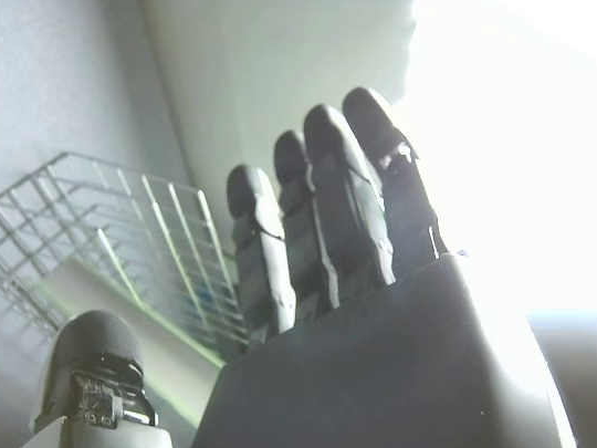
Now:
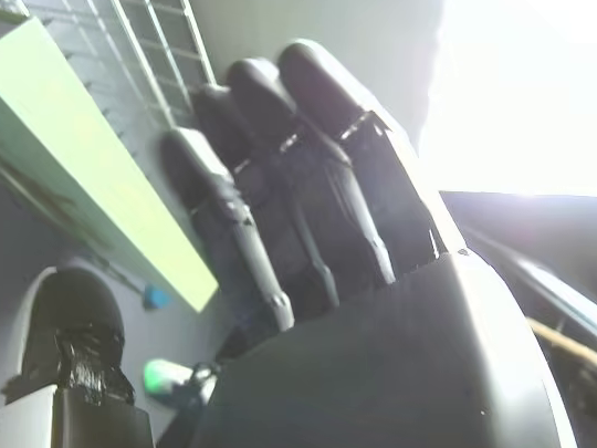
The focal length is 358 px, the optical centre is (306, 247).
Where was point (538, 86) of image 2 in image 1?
[471, 229]
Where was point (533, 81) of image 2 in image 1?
[466, 226]
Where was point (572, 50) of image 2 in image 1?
[491, 206]
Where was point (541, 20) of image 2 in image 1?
[464, 187]
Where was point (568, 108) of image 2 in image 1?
[497, 244]
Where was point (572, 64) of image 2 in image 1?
[493, 215]
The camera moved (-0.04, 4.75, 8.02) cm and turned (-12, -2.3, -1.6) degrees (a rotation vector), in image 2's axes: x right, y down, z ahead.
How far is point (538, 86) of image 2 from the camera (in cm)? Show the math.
In image 1: (471, 229)
Lens distortion: small
Without the rotation = (471, 229) rotated by (12, 2.3, 1.6) degrees = (496, 156)
Disparity in y = 156 - 86 = 70 px
Pixels from centre = 156 - 247 = -91 px
Depth = (focal length * move down - pixels from centre * move ahead) / disparity = (358 * 4.75 - (-91) * 8.02) / 70 = (1700.5 - (-729.82)) / 70 = 2430.32 / 70 = 34.7 cm
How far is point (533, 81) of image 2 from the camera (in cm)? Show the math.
In image 1: (466, 226)
Lens distortion: small
Without the rotation = (466, 226) rotated by (12, 2.3, 1.6) degrees = (491, 153)
Disparity in y = 153 - 81 = 72 px
Pixels from centre = 153 - 247 = -94 px
Depth = (focal length * move down - pixels from centre * move ahead) / disparity = (358 * 4.75 - (-94) * 8.02) / 72 = (1700.5 - (-753.88)) / 72 = 2454.38 / 72 = 34.1 cm
